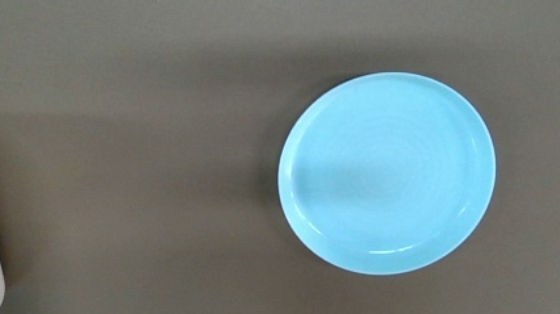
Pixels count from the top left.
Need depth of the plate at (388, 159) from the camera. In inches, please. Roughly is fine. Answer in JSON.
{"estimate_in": 17}
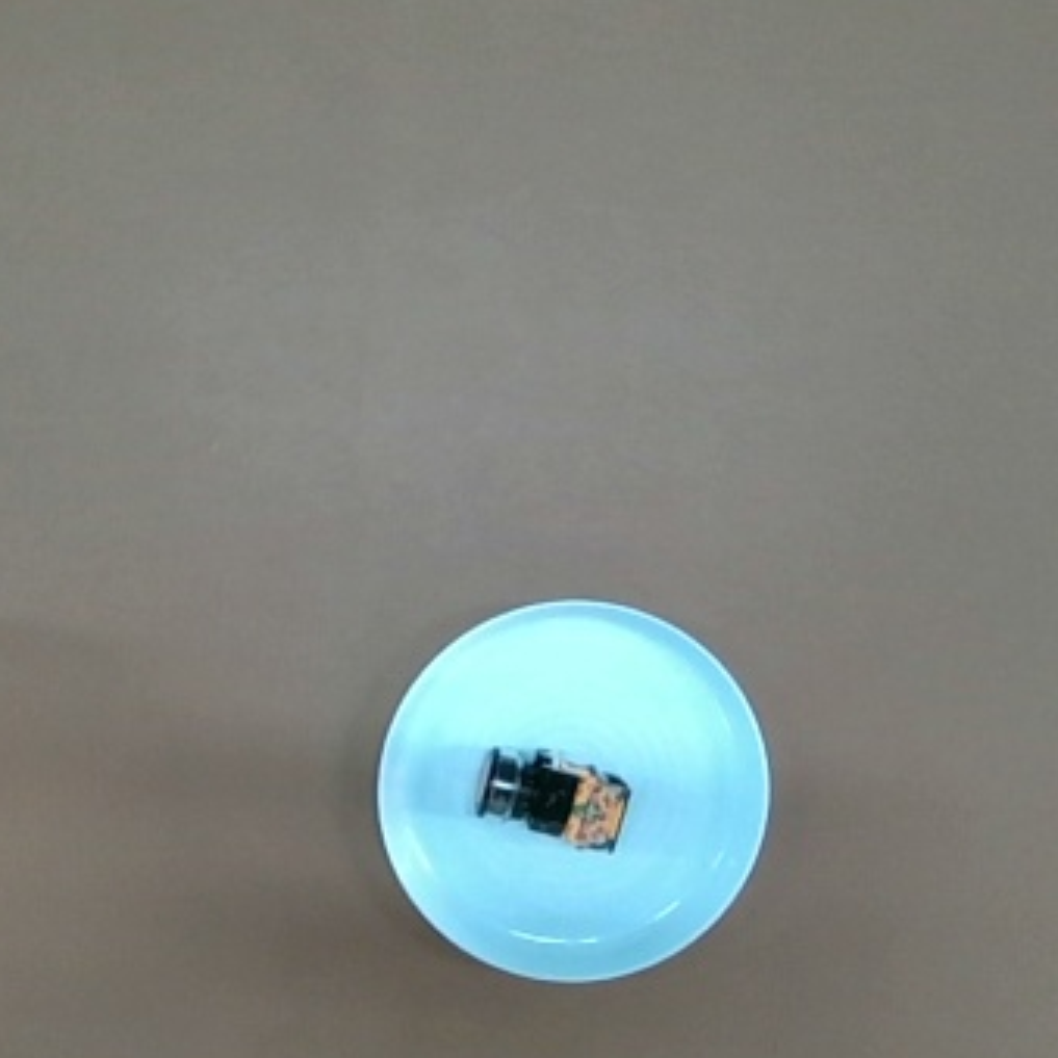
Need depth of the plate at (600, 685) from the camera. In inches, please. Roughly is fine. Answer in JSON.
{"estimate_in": 23}
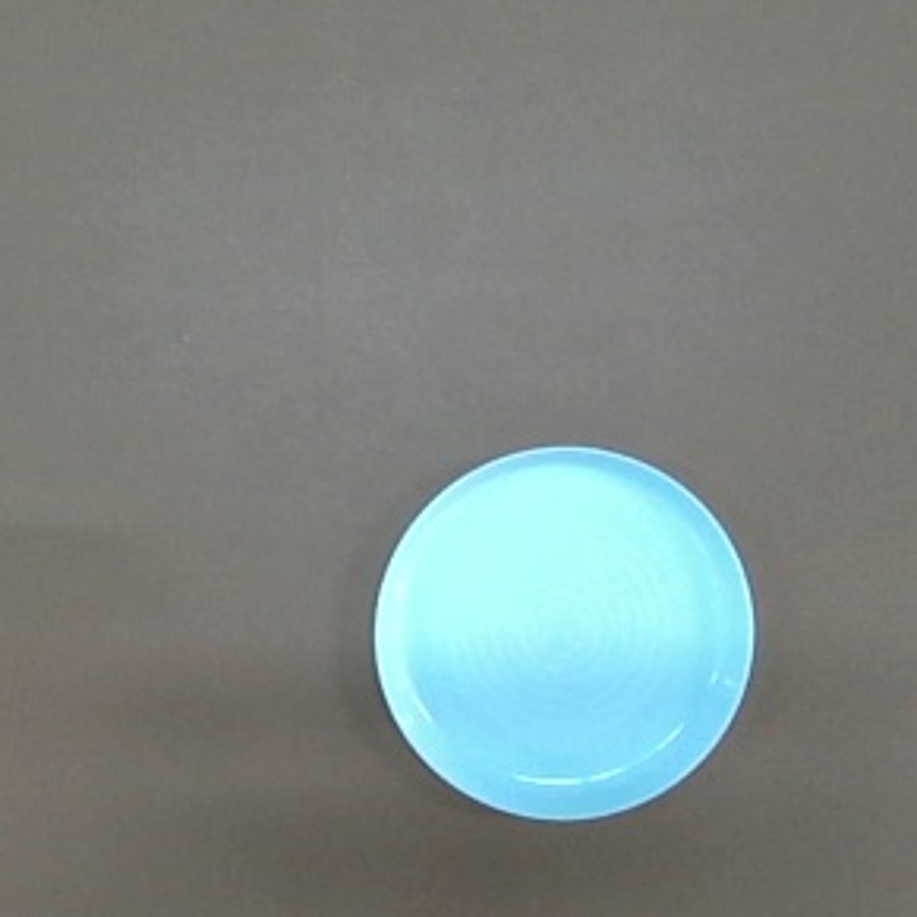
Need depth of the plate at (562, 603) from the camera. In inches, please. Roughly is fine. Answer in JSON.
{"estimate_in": 24}
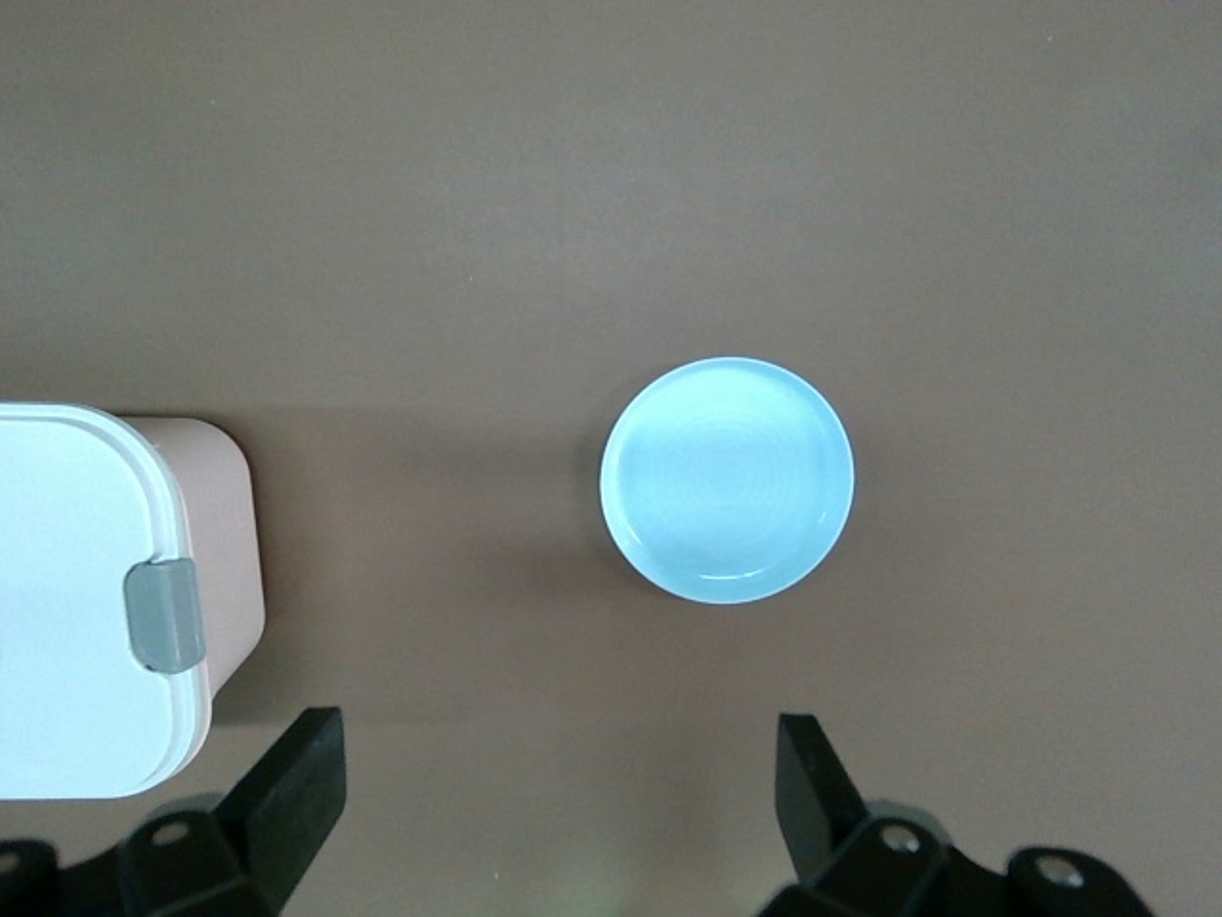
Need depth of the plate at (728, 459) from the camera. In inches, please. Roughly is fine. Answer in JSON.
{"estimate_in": 22}
